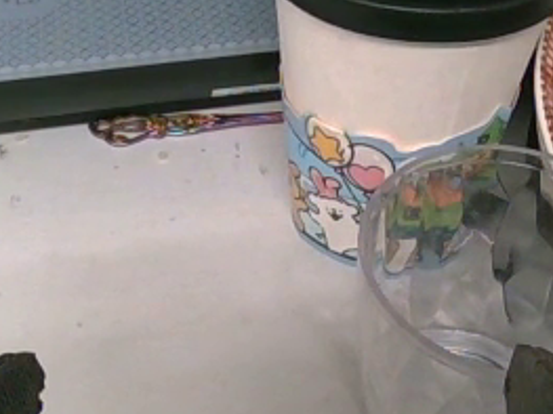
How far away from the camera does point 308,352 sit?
0.263m

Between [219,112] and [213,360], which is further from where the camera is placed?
[219,112]

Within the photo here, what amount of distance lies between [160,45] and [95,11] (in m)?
0.033

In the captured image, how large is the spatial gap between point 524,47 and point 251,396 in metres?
0.128

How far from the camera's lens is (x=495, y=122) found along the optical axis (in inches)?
9.60

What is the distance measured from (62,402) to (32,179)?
0.102 m

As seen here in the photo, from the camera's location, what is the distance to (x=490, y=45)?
0.216m

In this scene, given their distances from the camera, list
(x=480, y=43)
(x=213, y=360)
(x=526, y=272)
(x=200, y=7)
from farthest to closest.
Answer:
(x=200, y=7)
(x=213, y=360)
(x=526, y=272)
(x=480, y=43)

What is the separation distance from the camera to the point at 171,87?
0.304 metres

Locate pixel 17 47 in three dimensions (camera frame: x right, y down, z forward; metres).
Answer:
(-0.091, -0.056, 0.294)

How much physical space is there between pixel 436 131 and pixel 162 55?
10.7 centimetres

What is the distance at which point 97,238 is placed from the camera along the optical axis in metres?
0.296

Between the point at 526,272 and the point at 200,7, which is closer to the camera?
the point at 526,272

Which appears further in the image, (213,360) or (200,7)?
(200,7)

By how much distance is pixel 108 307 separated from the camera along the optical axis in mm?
274

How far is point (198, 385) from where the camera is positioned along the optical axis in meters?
0.253

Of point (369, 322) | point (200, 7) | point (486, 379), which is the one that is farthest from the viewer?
point (200, 7)

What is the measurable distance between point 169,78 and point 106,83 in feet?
0.073

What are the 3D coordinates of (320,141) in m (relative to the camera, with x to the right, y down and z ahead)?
(0.013, -0.019, 0.251)

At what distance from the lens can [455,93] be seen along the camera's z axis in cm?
22.6

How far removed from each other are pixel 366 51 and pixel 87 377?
0.130m

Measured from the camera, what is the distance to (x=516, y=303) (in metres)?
0.247

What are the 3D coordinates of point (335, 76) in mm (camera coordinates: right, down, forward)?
(16, -35, 229)
